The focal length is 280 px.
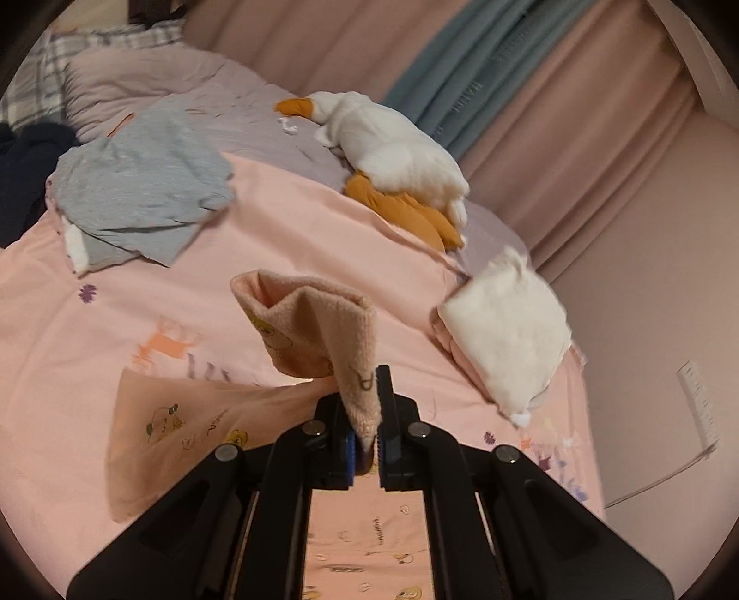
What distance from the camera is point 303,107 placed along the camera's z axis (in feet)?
2.272

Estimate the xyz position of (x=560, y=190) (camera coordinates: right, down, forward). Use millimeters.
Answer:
(877, -514, 1026)

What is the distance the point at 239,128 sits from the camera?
485 mm

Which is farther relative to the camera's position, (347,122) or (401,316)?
(347,122)

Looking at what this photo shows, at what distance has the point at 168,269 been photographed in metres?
0.273

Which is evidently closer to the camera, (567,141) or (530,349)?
(530,349)

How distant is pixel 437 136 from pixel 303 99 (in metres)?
0.518

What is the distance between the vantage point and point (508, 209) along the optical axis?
111.9 cm

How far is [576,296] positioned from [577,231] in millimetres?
341

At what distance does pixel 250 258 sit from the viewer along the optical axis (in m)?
0.361

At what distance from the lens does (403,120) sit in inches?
23.88

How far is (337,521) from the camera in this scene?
0.659 feet

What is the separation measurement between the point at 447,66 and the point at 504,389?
1048 mm

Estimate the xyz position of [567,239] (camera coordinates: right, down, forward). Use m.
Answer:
(1.007, -0.320, 1.173)

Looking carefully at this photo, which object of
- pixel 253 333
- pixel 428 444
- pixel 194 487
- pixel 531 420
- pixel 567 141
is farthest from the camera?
pixel 567 141

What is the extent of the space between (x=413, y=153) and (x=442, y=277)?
0.276 meters

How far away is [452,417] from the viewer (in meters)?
0.369

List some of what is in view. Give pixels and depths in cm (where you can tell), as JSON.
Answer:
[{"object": "plush goose", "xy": [393, 142], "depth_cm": 54.1}, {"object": "folded garment", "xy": [508, 333], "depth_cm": 41.7}, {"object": "crumpled shirt", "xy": [138, 180]}]
